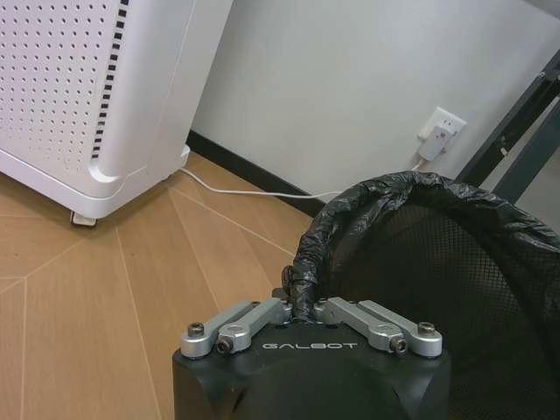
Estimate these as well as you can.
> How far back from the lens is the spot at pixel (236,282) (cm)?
approximately 69 centimetres
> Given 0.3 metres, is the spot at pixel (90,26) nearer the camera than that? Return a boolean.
false
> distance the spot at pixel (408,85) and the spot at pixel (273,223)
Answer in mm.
approximately 486 millimetres
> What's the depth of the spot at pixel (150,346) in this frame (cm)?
approximately 51 centimetres
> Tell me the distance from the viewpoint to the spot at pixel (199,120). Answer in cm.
approximately 101 centimetres
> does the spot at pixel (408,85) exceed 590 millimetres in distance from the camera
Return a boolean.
true
